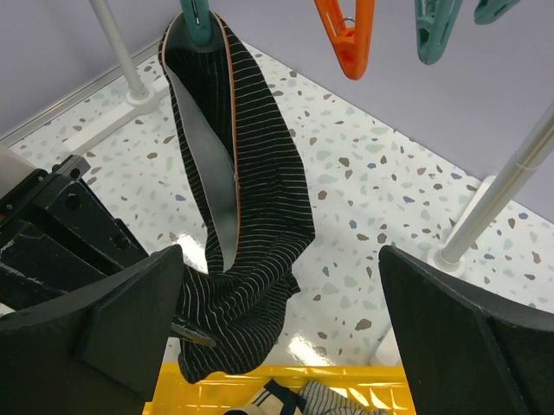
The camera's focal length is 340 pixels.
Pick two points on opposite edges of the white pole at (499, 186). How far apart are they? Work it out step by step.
True size ≈ 2.2 cm
Opposite edges: (493, 181), (512, 196)
Size in the image = √((512 − 493)² + (196 − 181)²) = 24 px
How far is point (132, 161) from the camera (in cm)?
61.3
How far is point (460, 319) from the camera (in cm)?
8.2
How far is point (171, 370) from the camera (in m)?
0.396
